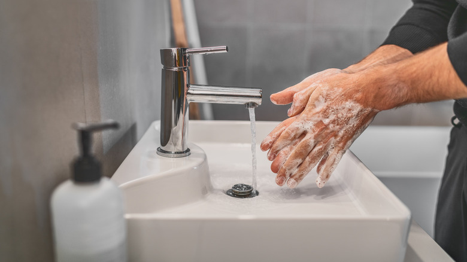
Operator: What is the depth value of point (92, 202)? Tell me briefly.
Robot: Approximately 21 in.
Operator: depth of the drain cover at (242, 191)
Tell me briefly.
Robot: About 33 in.
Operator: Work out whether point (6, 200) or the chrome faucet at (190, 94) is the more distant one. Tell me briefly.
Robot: The chrome faucet at (190, 94).
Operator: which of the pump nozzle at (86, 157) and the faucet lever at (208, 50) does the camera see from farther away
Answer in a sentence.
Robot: The faucet lever, it's more distant.
